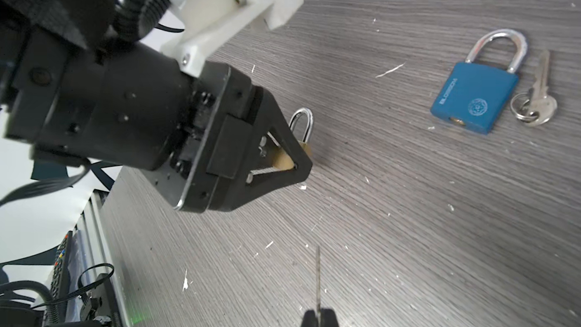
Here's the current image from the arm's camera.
Q1. Does a 1 cm opening suffice to grasp the blue padlock located at <470, 101> across its width? Write 1 for yes and 0 for no.
A1. 0

Q2. How far is the small brass padlock located at <281, 159> located from the blue padlock located at <470, 101>?
A2. The Euclidean distance from the small brass padlock located at <281, 159> to the blue padlock located at <470, 101> measures 13 cm.

Q3. Can u tell how long the blue padlock located at <470, 101> is
A3. The actual length of the blue padlock located at <470, 101> is close to 7 cm.

Q4. how far away is the blue padlock located at <470, 101> from the camera in this shot
A4. From the look of it, the blue padlock located at <470, 101> is 17 cm from the camera.

